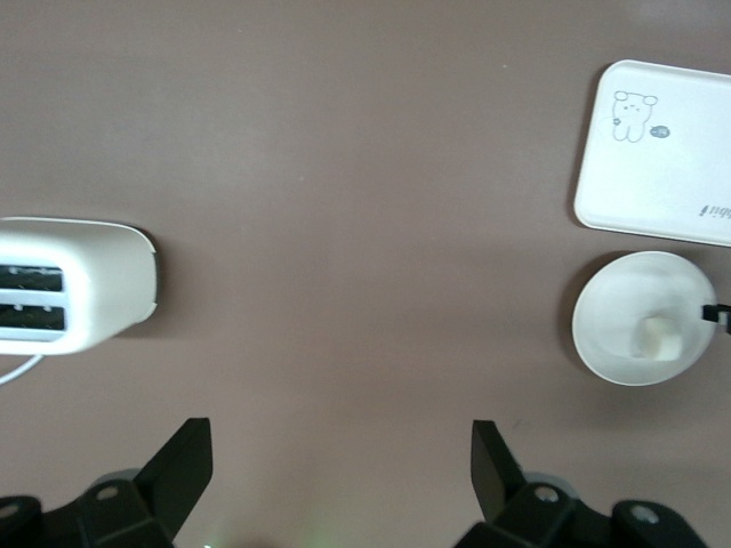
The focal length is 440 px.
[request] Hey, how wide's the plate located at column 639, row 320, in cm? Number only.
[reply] 19.4
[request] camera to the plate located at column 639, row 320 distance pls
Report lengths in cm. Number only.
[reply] 65.0
